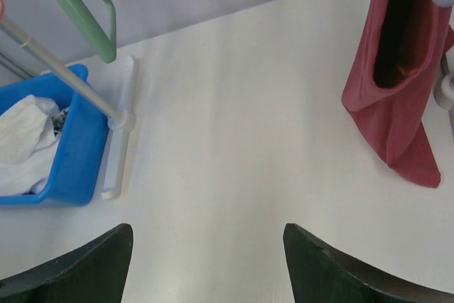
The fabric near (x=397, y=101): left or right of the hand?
Right

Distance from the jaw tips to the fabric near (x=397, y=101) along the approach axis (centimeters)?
18.8 centimeters

